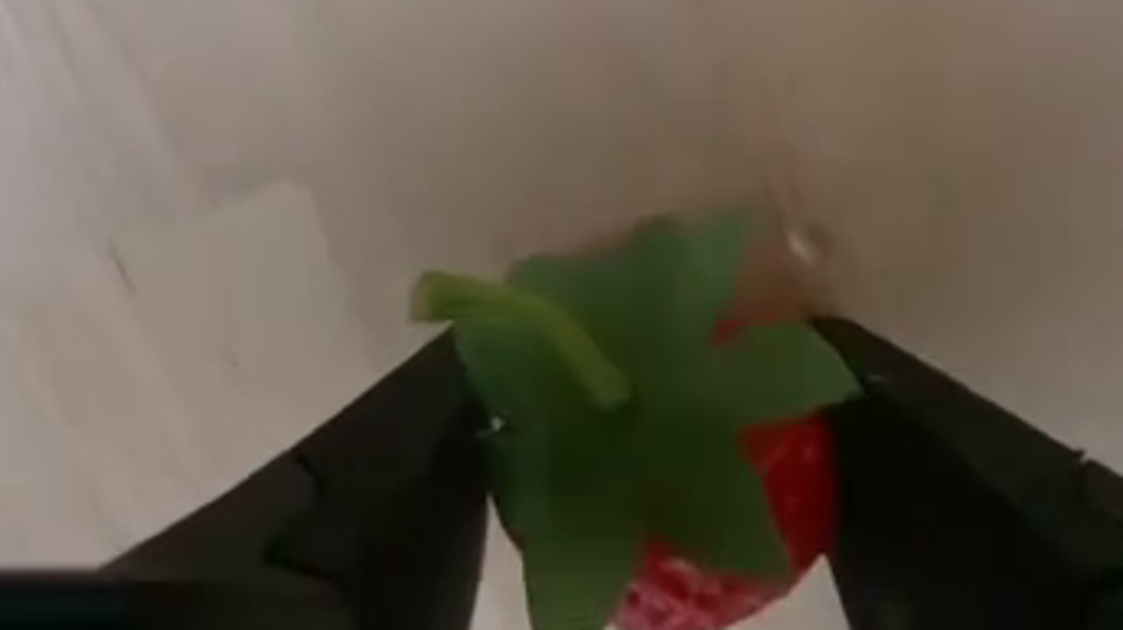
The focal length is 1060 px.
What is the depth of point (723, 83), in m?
0.097
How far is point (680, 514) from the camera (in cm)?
8.9
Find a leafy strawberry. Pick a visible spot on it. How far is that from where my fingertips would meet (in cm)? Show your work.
Where the fingertips would meet: at (659, 372), depth ≈ 11.0 cm
Leafy strawberry: at (657, 442), depth ≈ 9.1 cm
Ahead = object depth - fingertip depth = 9.1 - 11.0 = -1.9 cm
Right of the fingertips ≈ -0.2 cm
Down from the fingertips ≈ 0.3 cm
Distance = sqrt(ahead^2 + right^2 + down^2) = sqrt((-1.9)^2 + (-0.2)^2 + 0.3^2) = 1.9 cm
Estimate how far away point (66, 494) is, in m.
0.128
